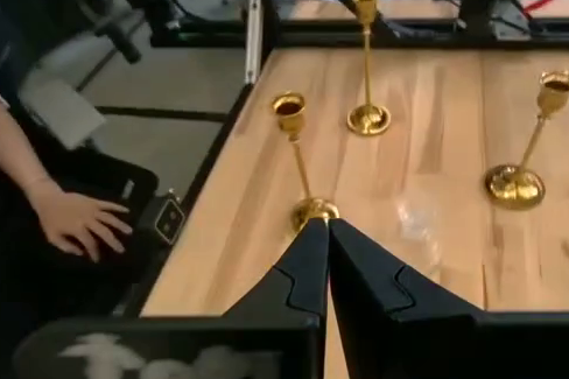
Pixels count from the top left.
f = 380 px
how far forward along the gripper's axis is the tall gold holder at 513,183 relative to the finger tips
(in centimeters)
31.7 cm
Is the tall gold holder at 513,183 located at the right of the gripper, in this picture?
yes
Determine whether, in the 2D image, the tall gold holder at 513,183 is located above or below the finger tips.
above
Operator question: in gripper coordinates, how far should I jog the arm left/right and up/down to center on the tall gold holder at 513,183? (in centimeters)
right by 24.3 cm and down by 11.1 cm
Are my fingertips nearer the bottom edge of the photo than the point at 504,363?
no
